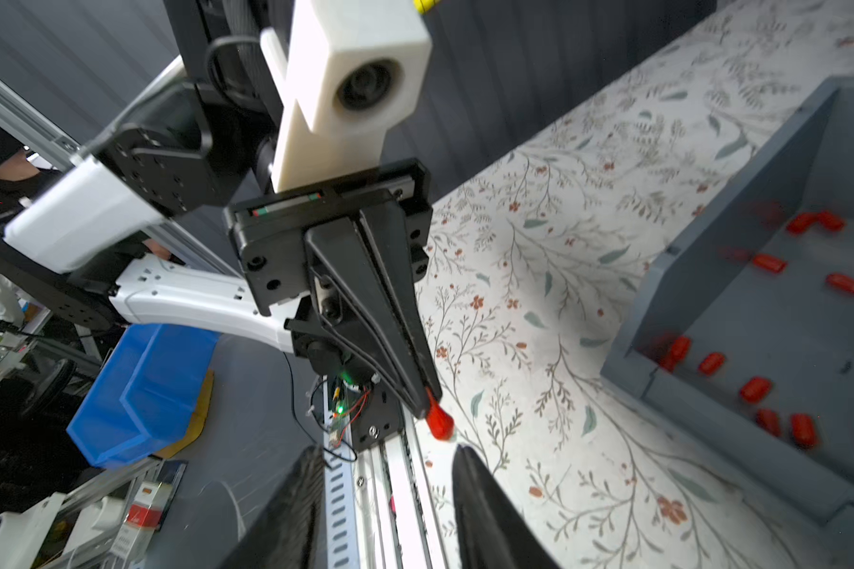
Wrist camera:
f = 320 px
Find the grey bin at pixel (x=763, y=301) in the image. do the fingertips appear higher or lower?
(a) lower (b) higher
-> a
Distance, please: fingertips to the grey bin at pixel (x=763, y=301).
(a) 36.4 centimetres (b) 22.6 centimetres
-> a
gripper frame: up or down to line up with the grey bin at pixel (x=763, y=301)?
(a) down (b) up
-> a
